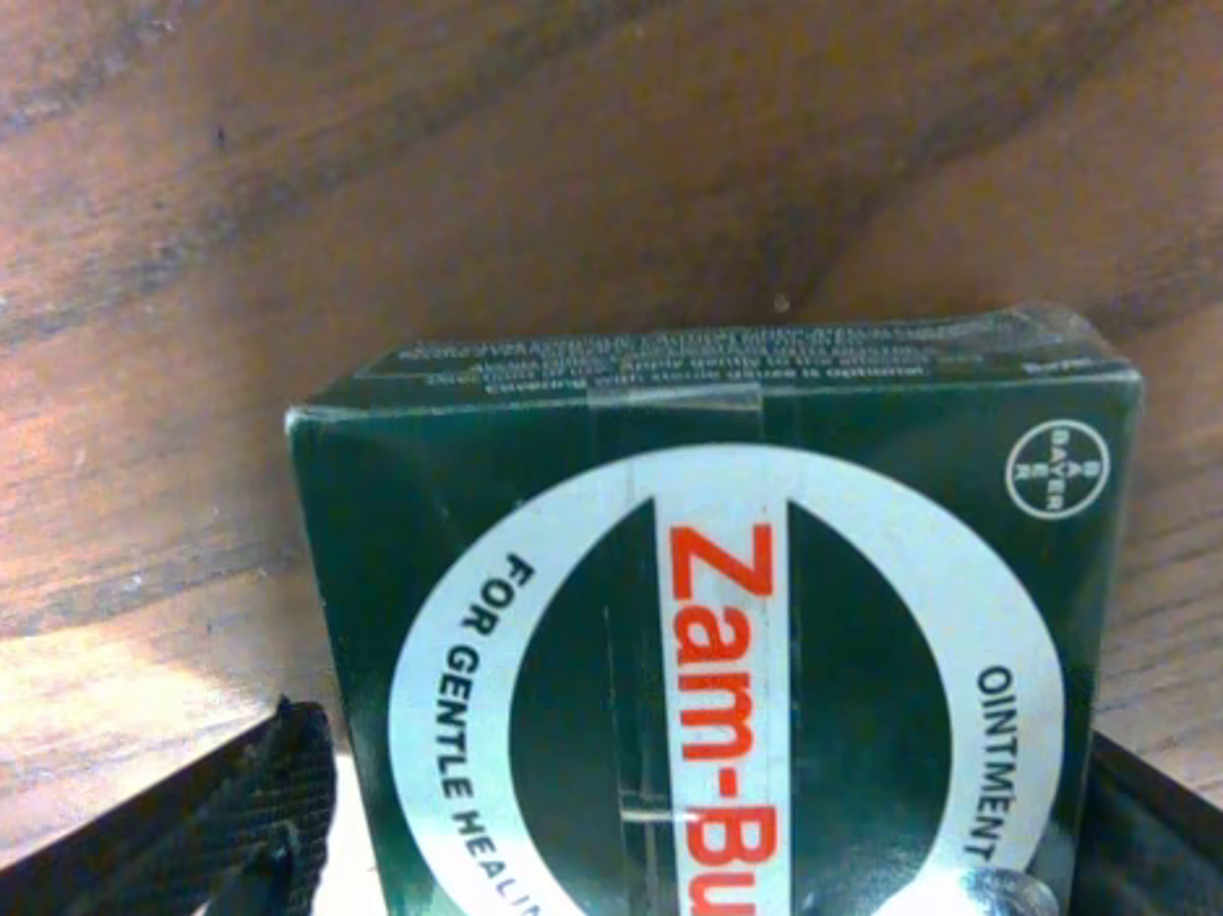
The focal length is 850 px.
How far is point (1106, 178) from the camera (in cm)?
8.0
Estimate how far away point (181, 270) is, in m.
0.086
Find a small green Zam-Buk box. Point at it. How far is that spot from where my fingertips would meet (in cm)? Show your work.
Where the fingertips would meet: at (673, 777), depth ≈ 9.5 cm
Small green Zam-Buk box: at (715, 551), depth ≈ 6.5 cm
Forward = object depth - fingertip depth = 6.5 - 9.5 = -3.0 cm
Right of the fingertips ≈ 0.3 cm
Down from the fingertips ≈ -2.8 cm
Total distance = √(forward² + right² + down²) = √((-3.0)² + 0.3² + (-2.8)²) = 4.1 cm
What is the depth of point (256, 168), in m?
0.083
